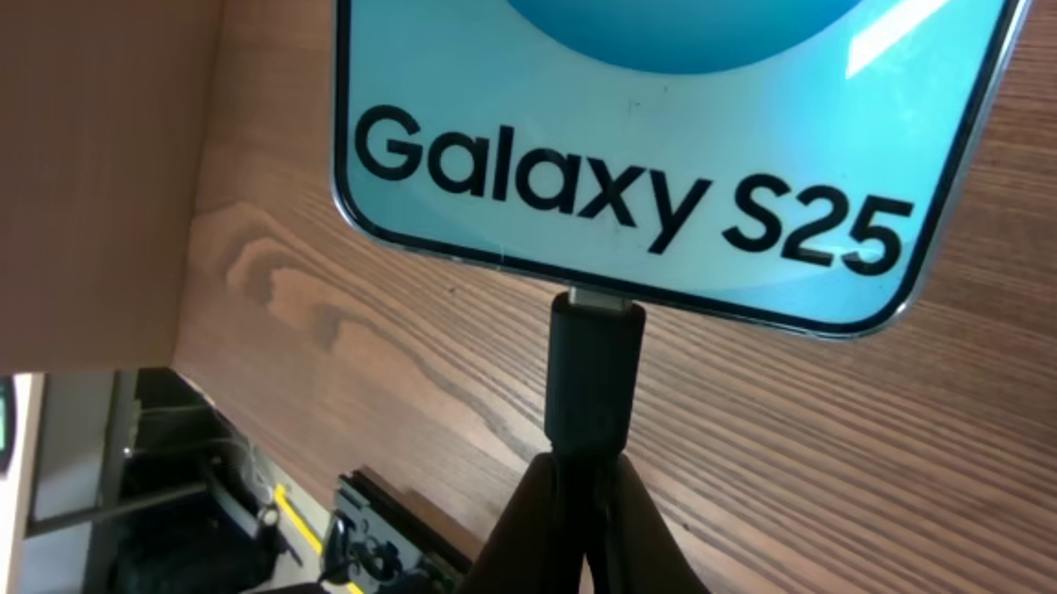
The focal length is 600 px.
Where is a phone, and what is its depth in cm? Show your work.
Position in the image: (659, 114)
Edges: (335, 135), (977, 135)
Size in pixels = 977 − 335 = 642 px
Physical size ≈ 6.7 cm
Distance from the camera = focal length × physical size ÷ size in pixels = 600 × 6.7 ÷ 642 = 6.3 cm
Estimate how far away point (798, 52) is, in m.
0.058
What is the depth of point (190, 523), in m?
2.650
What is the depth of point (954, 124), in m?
0.057
